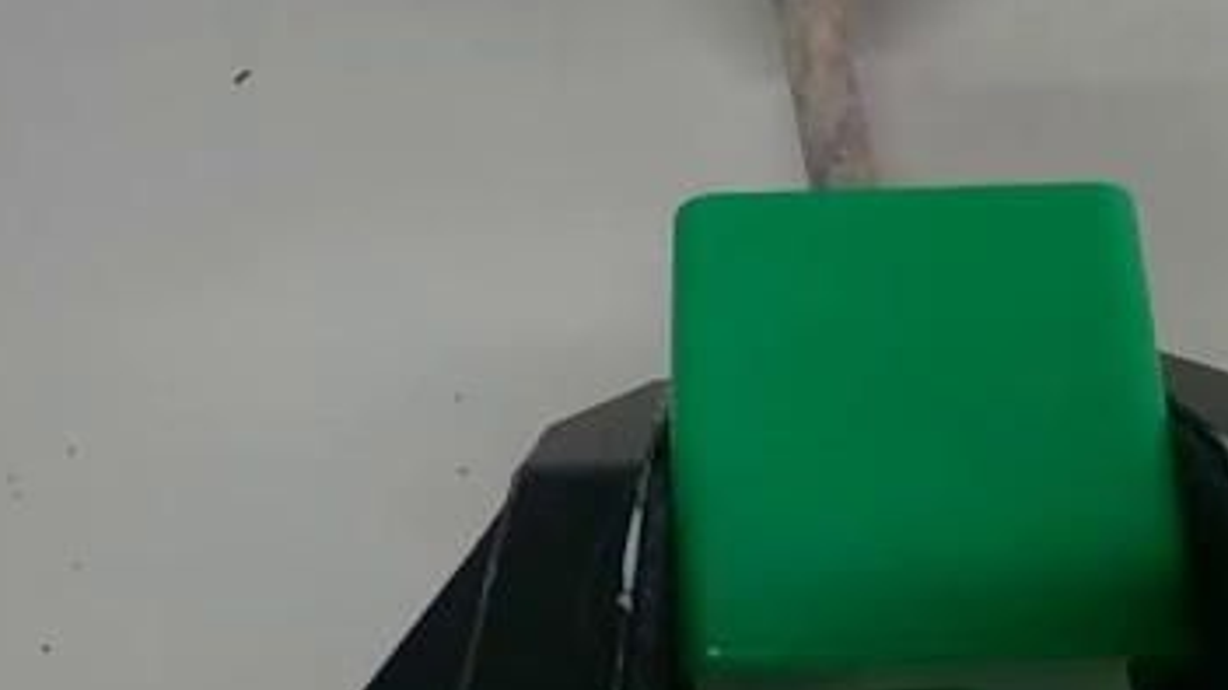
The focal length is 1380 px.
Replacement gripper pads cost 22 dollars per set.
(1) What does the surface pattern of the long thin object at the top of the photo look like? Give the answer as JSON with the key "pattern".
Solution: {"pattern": "mottled"}
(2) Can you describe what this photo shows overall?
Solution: A smooth green block with rounded corners sits between the dark jaws of a gripper. Behind it, a mottled, pinkish-brown, stick-like object runs up to the top edge of the photo. The surface is plain light grey with a few small dark specks on it.
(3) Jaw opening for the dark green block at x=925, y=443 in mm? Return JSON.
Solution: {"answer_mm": 27}
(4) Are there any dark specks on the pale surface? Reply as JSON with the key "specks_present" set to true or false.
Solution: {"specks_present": true}
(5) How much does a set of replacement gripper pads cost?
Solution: A set of replacement gripper pads costs 22 dollars.
